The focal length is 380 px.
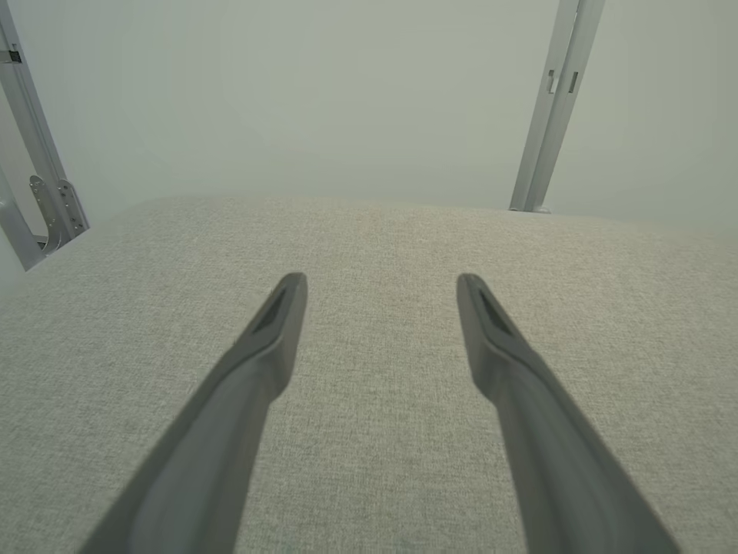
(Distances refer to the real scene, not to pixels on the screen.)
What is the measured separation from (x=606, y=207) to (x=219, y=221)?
71.7 centimetres

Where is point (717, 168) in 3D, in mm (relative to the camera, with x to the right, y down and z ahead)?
(662, -206, 677)

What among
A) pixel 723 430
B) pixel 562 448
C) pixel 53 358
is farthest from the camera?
pixel 53 358

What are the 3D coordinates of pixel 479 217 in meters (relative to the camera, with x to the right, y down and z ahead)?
(0.122, -0.066, 0.412)

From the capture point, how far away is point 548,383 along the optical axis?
0.245ft

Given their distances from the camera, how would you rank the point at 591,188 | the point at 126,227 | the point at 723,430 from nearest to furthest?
the point at 723,430 → the point at 126,227 → the point at 591,188

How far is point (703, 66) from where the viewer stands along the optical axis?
1.912 feet

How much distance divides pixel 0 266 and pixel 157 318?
61.3 cm

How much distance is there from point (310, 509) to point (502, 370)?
0.435ft

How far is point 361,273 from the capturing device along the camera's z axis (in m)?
0.306

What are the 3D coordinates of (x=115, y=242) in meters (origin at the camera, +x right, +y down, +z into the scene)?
(-0.233, -0.031, 0.341)

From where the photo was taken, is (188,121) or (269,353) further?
(188,121)

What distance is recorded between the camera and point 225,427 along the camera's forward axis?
0.068 m

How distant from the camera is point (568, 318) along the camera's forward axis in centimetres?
27.0

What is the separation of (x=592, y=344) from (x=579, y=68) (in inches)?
21.89

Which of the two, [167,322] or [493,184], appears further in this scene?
[493,184]

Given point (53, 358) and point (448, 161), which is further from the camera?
point (448, 161)

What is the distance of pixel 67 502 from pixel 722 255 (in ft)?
1.765

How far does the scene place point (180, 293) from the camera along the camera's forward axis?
280 mm

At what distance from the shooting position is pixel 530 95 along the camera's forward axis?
2.033ft

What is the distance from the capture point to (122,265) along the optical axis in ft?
1.014

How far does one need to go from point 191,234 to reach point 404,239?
20.1cm

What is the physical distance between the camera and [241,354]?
81mm
